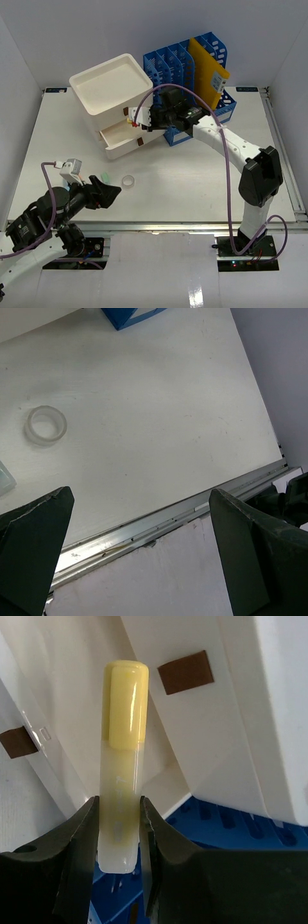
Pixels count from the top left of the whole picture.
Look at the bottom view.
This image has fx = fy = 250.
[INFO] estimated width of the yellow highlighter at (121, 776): 2.3 centimeters
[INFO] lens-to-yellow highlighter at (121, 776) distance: 13.2 centimeters
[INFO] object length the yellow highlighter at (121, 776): 11.8 centimeters
